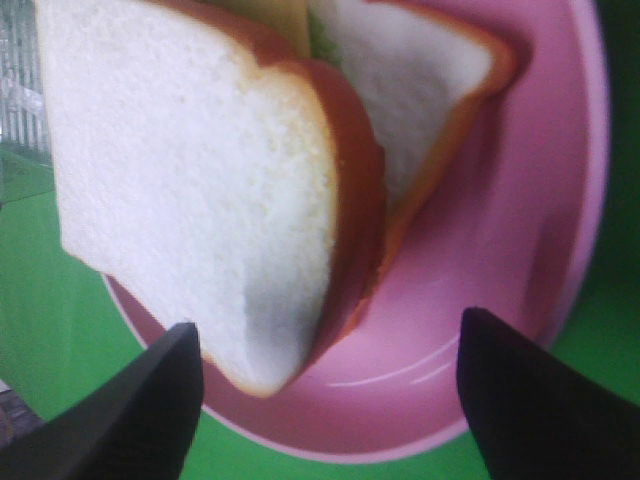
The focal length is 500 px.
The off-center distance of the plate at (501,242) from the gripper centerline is 0.05 m right.
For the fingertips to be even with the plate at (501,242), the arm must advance 0.03 m.
